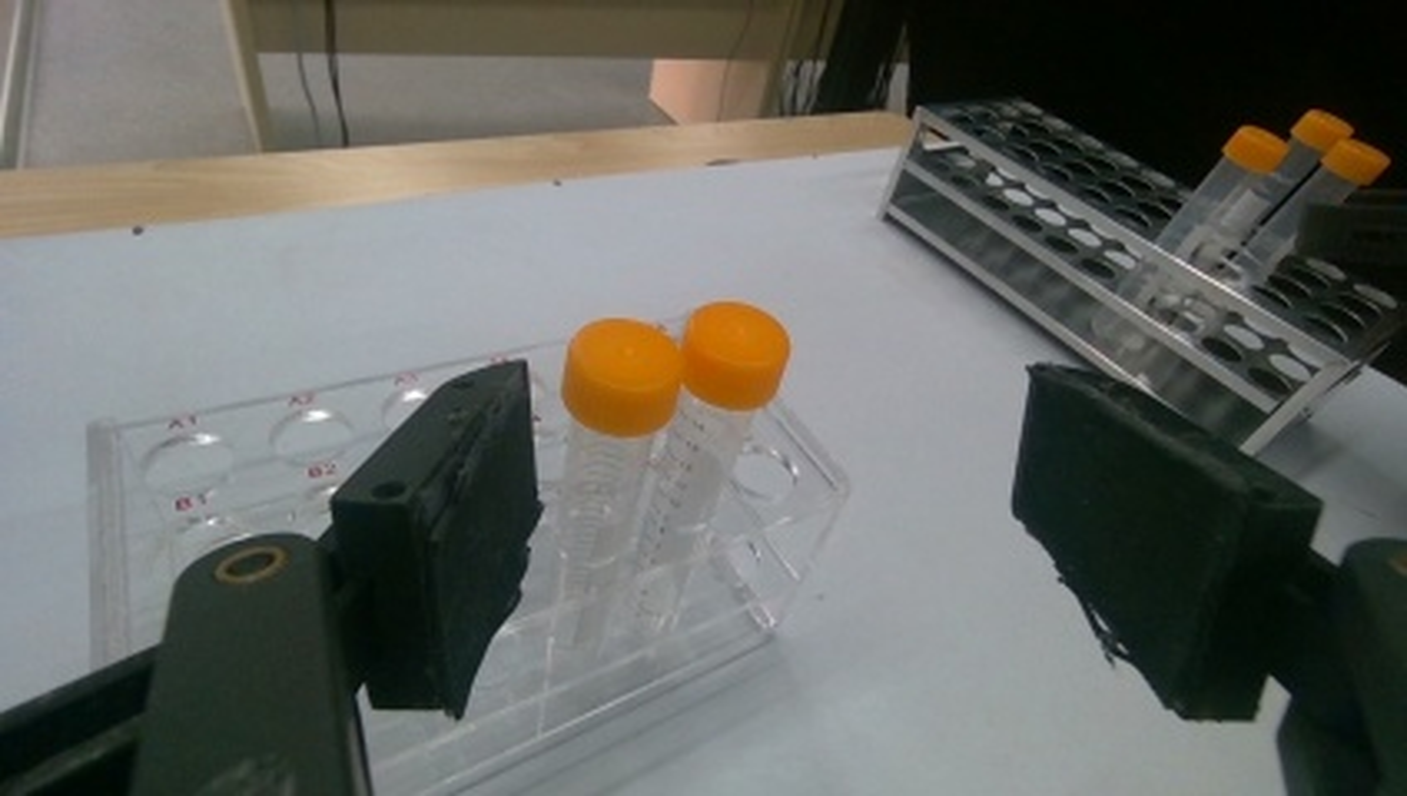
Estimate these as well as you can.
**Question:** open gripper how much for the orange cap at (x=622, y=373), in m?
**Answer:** about 0.020 m

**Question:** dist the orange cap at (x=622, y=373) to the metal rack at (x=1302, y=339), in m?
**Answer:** about 0.317 m

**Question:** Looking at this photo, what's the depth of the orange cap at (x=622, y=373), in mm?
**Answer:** about 124 mm

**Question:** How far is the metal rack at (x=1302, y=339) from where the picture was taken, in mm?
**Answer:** about 298 mm

